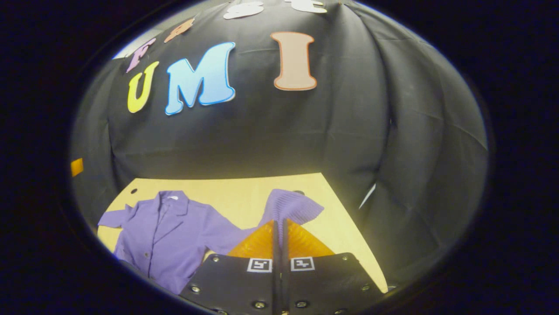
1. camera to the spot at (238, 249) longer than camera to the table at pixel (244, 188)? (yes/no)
no
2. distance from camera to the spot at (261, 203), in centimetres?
roughly 45.6 cm
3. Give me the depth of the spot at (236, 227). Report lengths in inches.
roughly 13.9 in
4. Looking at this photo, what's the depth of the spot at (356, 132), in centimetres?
roughly 49.5 cm
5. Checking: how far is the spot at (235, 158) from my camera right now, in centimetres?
roughly 56.3 cm
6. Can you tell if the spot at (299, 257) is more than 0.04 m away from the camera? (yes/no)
yes
